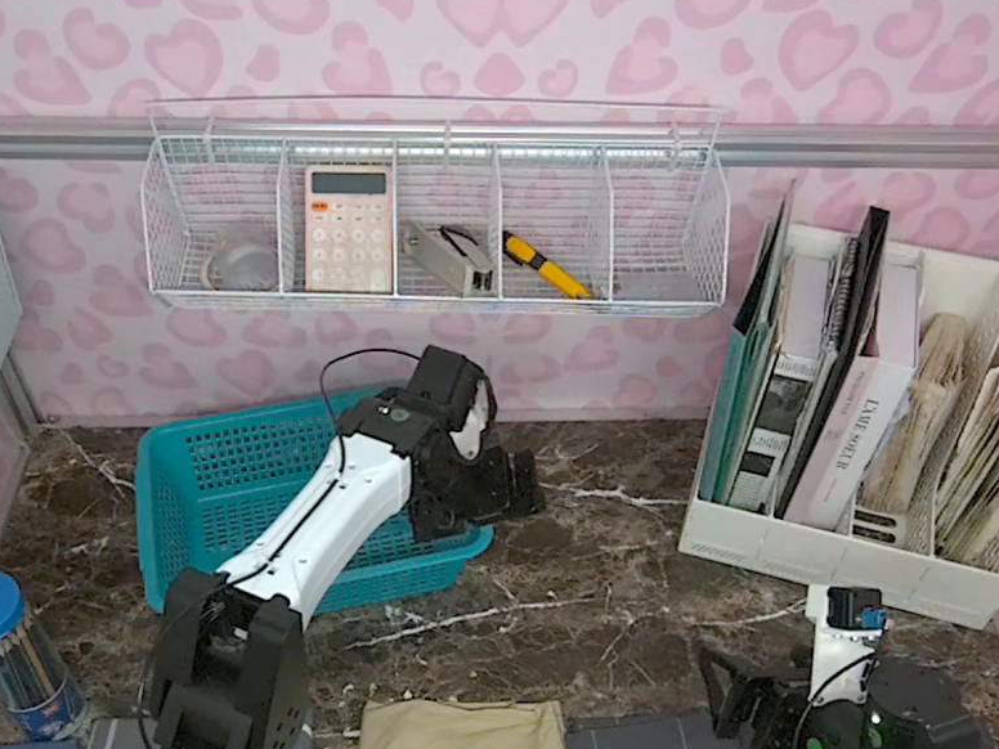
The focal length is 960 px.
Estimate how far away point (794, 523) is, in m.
1.011
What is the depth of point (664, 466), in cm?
118.4
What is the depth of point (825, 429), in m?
0.917
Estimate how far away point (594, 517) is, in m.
1.131
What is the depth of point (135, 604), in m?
1.062
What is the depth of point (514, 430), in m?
1.230
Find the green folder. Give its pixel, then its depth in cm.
(748, 358), 89.4 cm
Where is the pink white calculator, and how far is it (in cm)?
(348, 251), 96.8 cm
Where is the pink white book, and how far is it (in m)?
(836, 472), 1.010 m
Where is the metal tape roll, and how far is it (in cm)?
(251, 272), 98.7 cm
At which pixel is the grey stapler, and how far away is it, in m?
(460, 268), 0.910 m
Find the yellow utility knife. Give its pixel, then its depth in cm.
(564, 283), 98.9 cm
